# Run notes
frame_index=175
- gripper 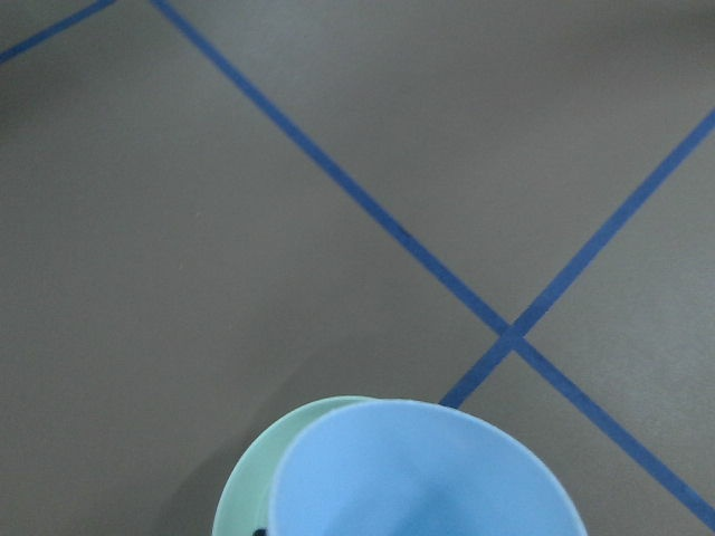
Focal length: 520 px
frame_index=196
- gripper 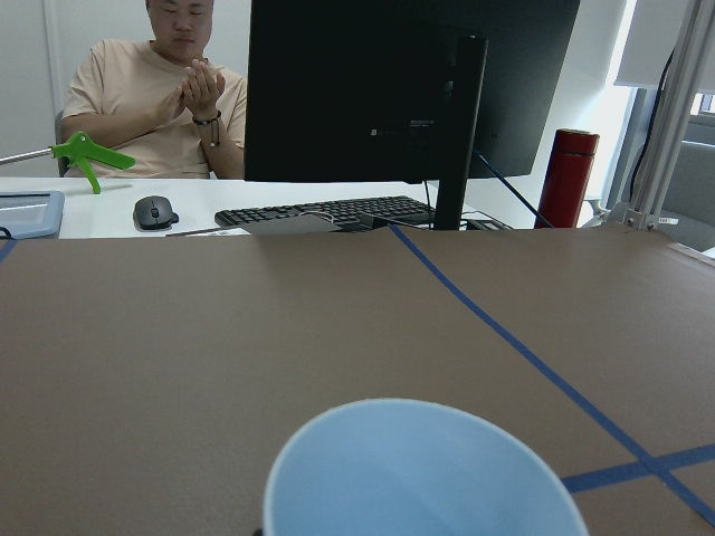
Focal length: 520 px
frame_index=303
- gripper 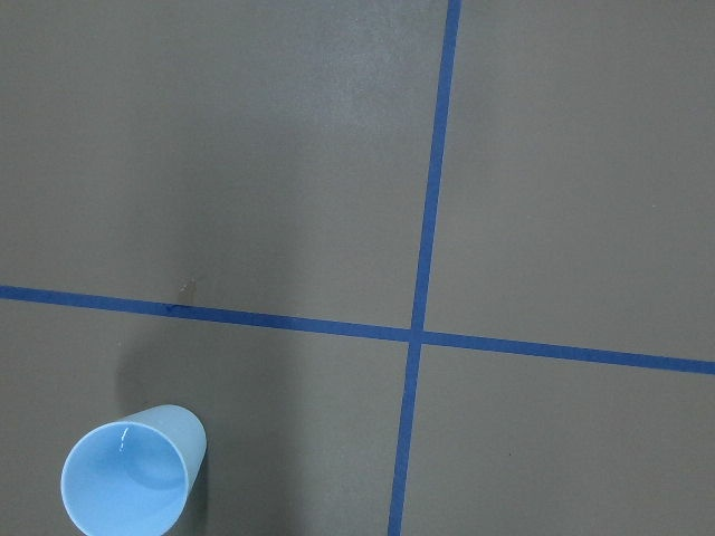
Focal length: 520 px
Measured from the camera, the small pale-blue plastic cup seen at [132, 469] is 0.38 meters away.
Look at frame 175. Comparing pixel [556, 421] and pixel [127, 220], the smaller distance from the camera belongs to pixel [556, 421].
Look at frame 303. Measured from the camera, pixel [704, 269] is 0.41 meters away.
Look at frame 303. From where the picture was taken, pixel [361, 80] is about 0.40 meters away.
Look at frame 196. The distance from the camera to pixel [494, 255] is 0.59 meters.
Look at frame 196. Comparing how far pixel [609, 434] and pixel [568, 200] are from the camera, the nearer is pixel [609, 434].
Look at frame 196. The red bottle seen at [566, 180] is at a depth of 0.78 meters.
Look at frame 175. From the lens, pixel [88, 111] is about 0.40 meters away.
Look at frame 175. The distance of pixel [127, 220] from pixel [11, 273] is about 0.08 meters.
